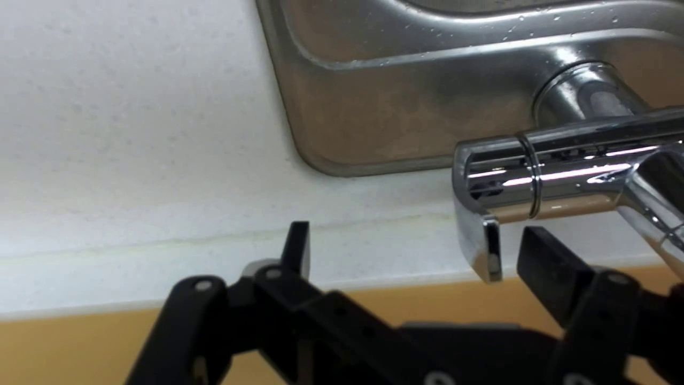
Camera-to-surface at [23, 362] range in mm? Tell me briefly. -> Depth: 292 mm.
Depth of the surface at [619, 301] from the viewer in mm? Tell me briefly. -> 98 mm, roughly.
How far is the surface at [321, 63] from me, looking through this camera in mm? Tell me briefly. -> I'd estimate 233 mm.
